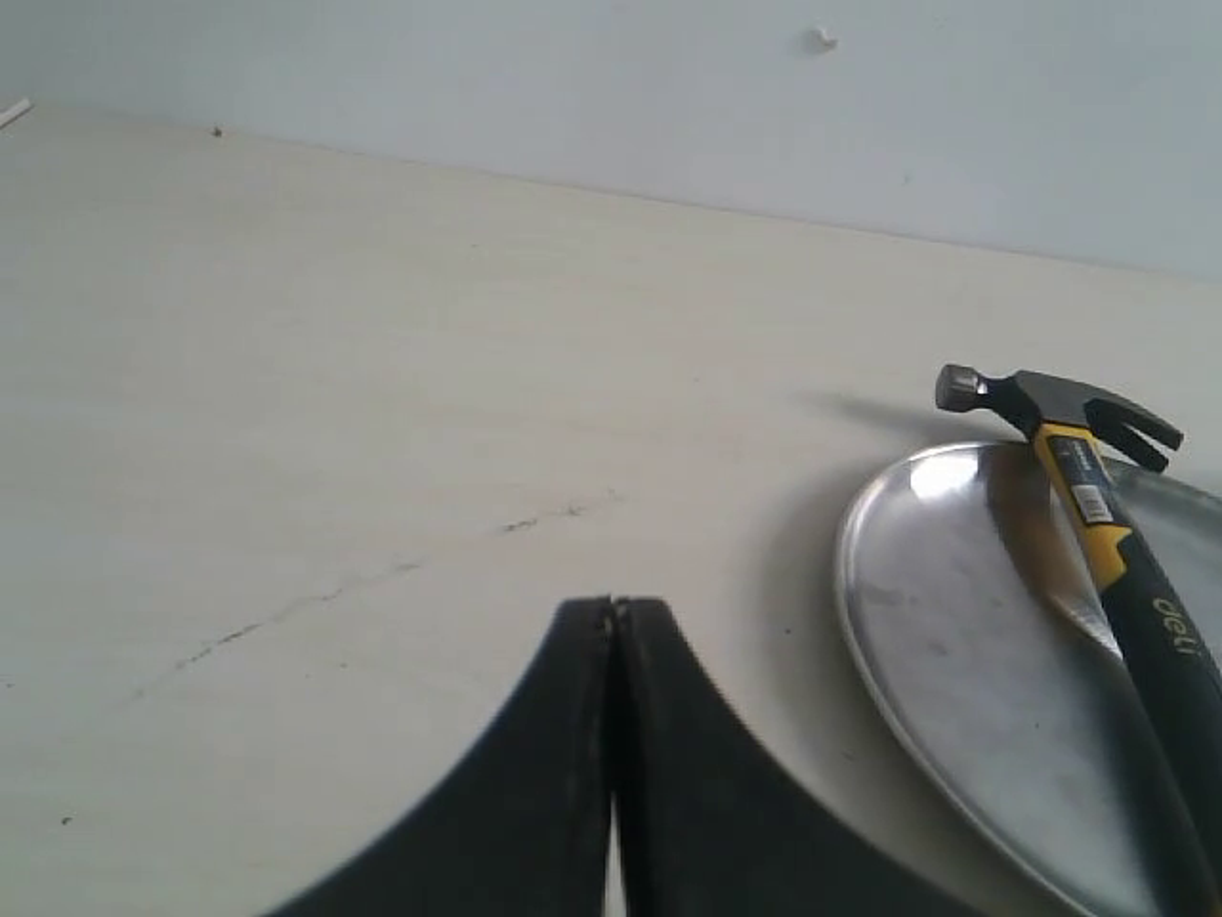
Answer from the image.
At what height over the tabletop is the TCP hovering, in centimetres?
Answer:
I'd estimate 16.9 cm.
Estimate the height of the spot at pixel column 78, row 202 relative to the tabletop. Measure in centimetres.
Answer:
It's 0.0 cm up.
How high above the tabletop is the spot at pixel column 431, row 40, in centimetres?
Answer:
Its height is 8.4 cm.
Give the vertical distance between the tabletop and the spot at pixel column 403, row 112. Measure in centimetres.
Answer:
Its height is 3.4 cm.
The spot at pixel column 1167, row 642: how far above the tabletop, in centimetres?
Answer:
It's 3.2 cm up.
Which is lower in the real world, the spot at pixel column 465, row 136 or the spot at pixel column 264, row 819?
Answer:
It's the spot at pixel column 264, row 819.
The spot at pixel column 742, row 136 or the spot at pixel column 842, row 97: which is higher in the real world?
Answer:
It's the spot at pixel column 842, row 97.
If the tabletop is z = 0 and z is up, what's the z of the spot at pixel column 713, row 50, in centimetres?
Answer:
Its height is 10.7 cm.
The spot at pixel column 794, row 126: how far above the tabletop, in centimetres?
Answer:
It's 6.7 cm up.
